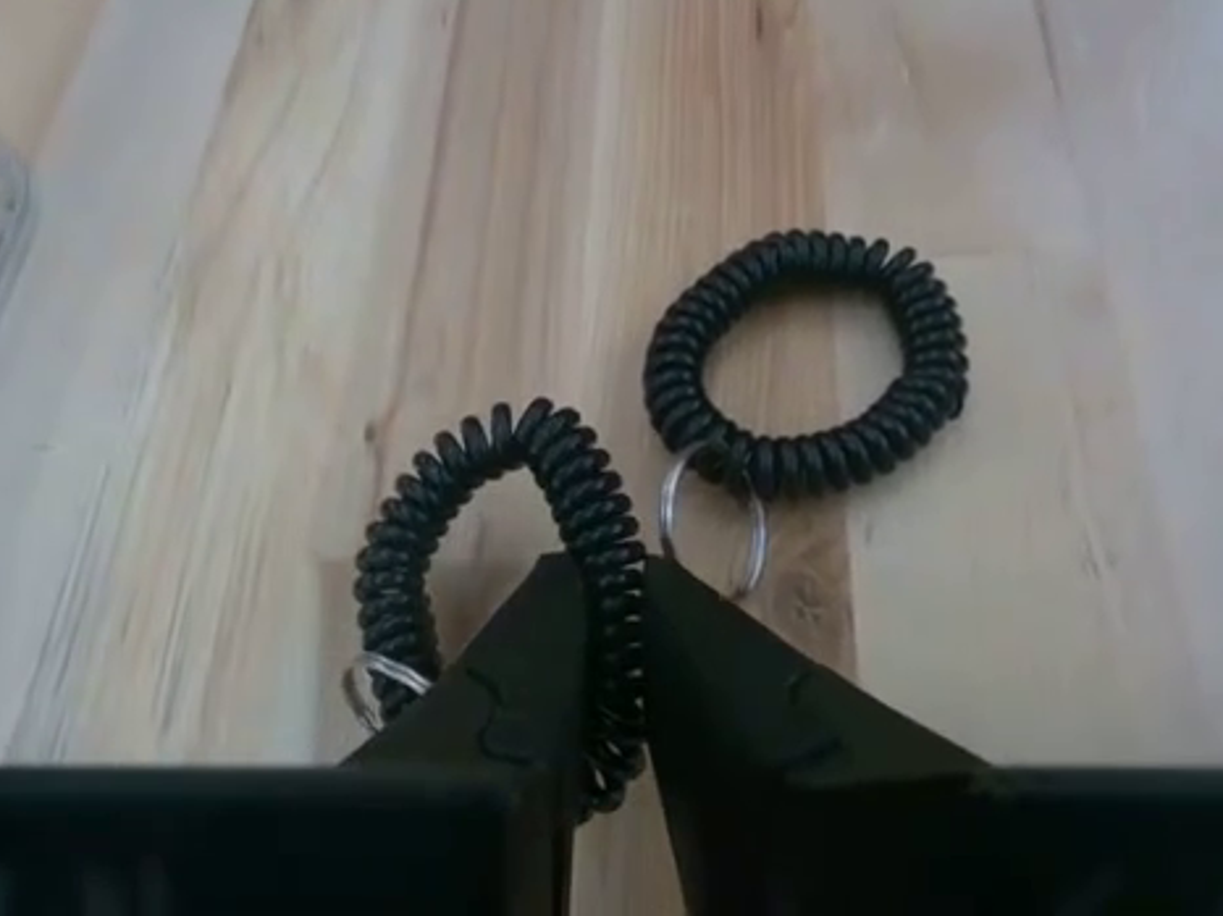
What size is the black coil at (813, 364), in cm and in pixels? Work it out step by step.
Physical span ~ 4.9 cm
Endpoints: (646, 364), (967, 364)
Span in the image = 967 - 646 = 321 px
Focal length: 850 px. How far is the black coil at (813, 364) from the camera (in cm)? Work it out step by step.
Distance from the camera = focal length * physical span / span in the image = 850 * 4.9 / 321 = 13.0 cm
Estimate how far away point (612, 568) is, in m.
0.105
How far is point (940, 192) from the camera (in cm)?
15.3
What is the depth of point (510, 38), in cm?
18.9
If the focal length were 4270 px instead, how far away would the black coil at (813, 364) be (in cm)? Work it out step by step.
Distance from the camera = focal length * physical span / span in the image = 4270 * 4.9 / 321 = 65.2 cm
